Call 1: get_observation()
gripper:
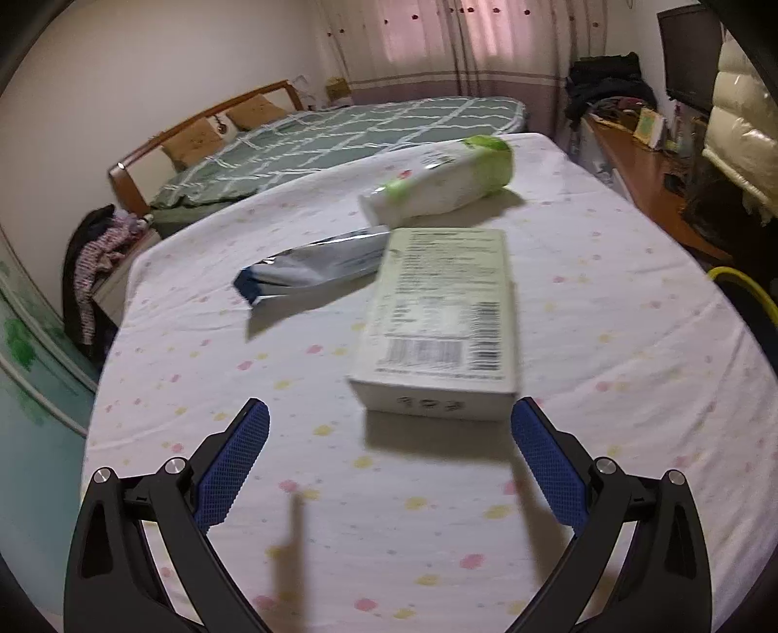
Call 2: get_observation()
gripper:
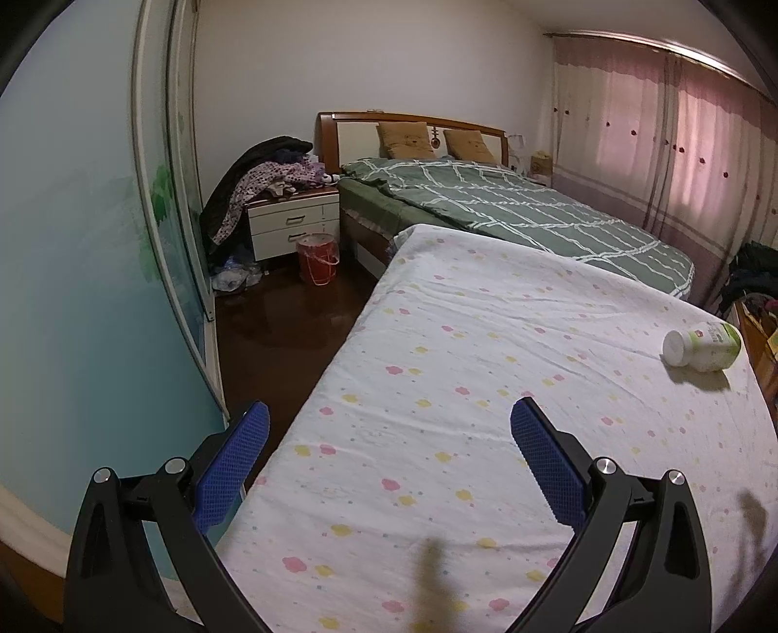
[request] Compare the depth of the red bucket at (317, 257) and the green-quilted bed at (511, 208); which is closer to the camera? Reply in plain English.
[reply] The green-quilted bed is closest.
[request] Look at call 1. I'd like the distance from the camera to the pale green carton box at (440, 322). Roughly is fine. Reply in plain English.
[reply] About 136 mm.
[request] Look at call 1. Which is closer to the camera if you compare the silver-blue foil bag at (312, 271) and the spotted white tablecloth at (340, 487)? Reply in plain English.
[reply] I'd say the spotted white tablecloth.
